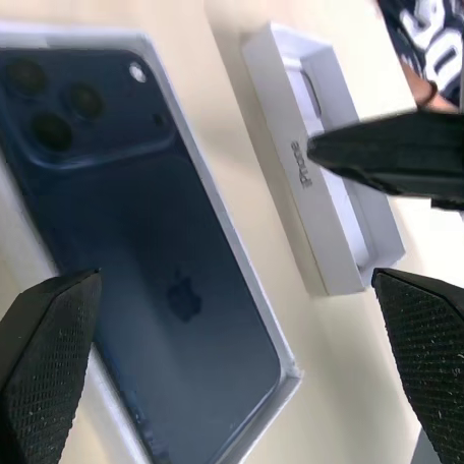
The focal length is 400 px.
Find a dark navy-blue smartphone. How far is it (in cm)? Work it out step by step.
Pixel: (150, 295)
Edge pixels: (38, 32), (248, 446)
Size in pixels = sqrt((248 - 38)**2 + (446 - 32)**2) = 464 px
Physical size ~ 17.1 cm
Distance = focal length * physical size / size in pixels = 400 * 17.1 / 464 = 14.7 cm
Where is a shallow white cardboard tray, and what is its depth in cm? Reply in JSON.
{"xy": [285, 364], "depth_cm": 18.5}
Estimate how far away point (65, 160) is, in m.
0.133
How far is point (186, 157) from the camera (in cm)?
17.6
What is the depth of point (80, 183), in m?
0.133
